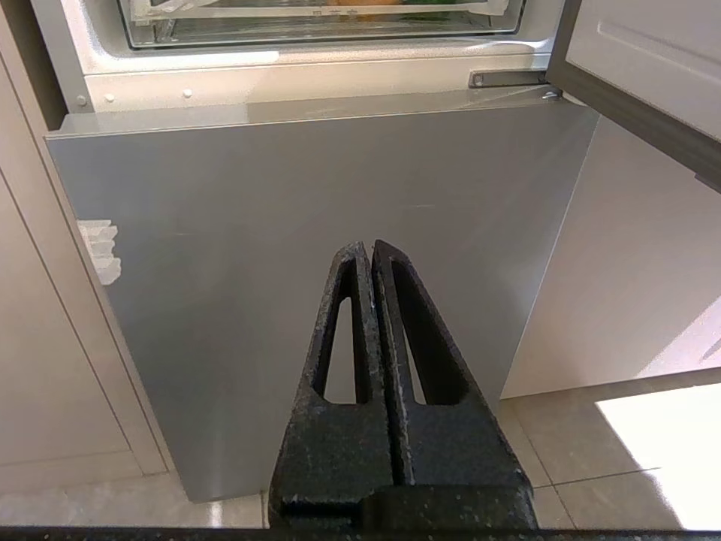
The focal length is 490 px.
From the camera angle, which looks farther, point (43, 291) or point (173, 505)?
point (173, 505)

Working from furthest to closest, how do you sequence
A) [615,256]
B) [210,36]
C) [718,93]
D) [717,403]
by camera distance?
1. [717,403]
2. [615,256]
3. [210,36]
4. [718,93]

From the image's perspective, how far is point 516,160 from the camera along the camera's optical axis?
1.954ft

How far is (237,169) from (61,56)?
207 mm

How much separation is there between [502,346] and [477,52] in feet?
1.531

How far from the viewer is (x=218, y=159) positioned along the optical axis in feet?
1.662

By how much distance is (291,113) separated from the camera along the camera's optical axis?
1.694 feet

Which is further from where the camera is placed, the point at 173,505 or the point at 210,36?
the point at 173,505

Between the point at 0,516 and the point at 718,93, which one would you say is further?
the point at 0,516

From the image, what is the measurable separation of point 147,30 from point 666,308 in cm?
106.8

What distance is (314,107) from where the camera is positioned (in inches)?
20.98

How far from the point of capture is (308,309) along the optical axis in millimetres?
670

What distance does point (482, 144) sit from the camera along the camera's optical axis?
57.1 cm

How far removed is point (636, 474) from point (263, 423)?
819 millimetres

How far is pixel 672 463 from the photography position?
1099 millimetres

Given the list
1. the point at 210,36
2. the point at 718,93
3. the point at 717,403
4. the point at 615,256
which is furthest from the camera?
the point at 717,403

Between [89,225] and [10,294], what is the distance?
0.267 metres

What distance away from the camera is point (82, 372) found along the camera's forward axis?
2.578 ft

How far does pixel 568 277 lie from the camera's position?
0.892 m

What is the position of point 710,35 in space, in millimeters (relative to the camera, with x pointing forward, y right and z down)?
(368, 255, -171)

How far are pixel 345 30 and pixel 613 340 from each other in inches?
34.24

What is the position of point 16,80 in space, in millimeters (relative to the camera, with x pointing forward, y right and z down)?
(506, -378, -210)

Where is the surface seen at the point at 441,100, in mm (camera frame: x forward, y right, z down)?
(557, 91, -193)
